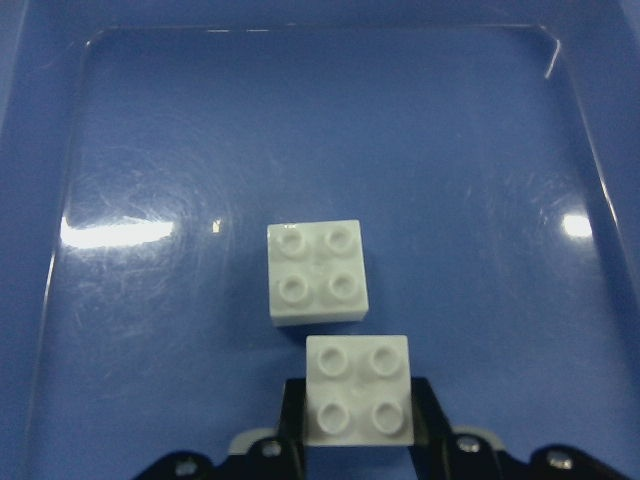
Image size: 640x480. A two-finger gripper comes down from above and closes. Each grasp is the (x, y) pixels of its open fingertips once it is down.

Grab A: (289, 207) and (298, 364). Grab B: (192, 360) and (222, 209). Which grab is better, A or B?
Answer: A

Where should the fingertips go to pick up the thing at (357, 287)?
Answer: [[238, 284], [389, 274]]

